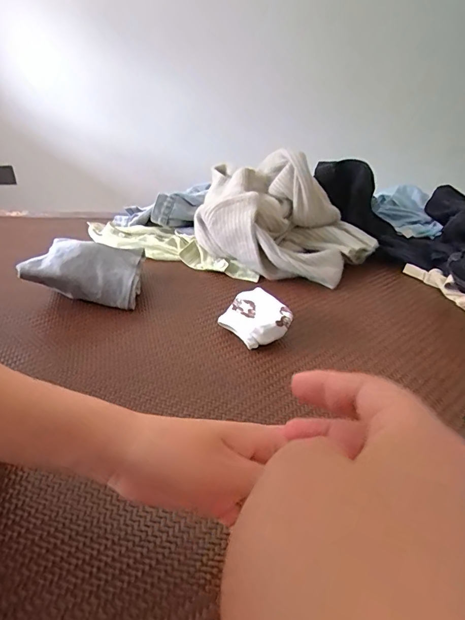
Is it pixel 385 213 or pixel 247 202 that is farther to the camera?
pixel 385 213

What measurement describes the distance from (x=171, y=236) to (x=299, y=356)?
44.6cm

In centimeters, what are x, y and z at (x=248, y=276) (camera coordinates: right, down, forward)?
(2.9, -5.9, 70.3)

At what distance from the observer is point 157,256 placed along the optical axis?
2.576 feet

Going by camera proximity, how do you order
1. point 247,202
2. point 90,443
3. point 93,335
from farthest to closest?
1. point 247,202
2. point 93,335
3. point 90,443

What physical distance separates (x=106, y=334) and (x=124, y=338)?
29 mm

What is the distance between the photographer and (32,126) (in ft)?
6.027

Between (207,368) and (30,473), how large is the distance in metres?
0.217

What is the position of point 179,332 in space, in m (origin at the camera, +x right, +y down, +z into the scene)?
(-0.074, 0.032, 0.555)

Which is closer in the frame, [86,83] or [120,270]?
[120,270]

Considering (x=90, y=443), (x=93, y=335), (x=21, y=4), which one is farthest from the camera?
(x=21, y=4)

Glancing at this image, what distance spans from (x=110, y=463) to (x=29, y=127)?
2.061 meters

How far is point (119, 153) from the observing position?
1750mm

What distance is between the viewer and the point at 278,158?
0.750 meters

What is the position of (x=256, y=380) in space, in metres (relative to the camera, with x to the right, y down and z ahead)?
(0.028, 0.084, 0.469)

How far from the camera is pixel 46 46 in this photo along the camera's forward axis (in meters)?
1.675

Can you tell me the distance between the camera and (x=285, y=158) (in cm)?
73.1

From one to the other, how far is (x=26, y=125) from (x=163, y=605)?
210.4cm

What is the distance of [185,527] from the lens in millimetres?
312

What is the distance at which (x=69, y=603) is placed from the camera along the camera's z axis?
27.1 centimetres

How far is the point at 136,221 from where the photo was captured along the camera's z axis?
2.844 feet

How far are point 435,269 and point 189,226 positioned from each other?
1.531ft

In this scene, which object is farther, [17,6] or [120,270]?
[17,6]
